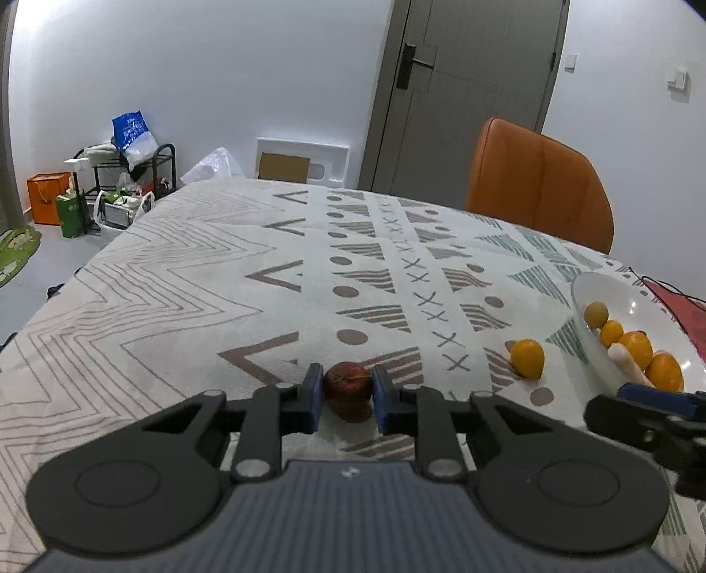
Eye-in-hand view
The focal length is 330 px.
depth at the surface at [89, 313]: 0.170 meters
the surface at [431, 265] z-depth: 0.281 meters
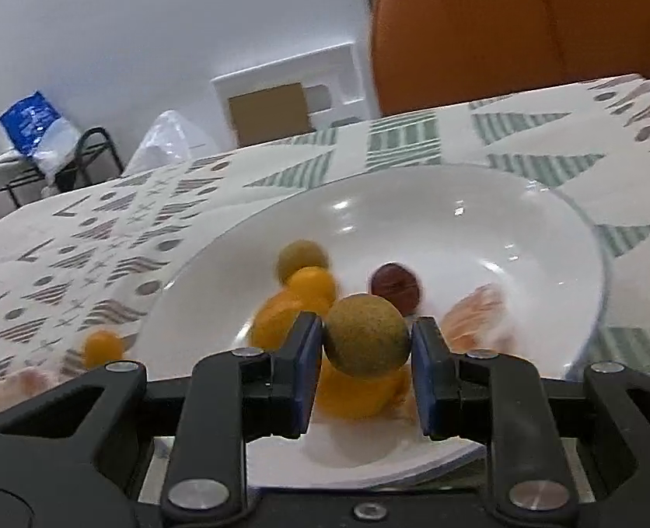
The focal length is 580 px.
depth at the surface at [257, 241]: 0.320 meters
the surface at [324, 61] z-depth: 1.648 meters
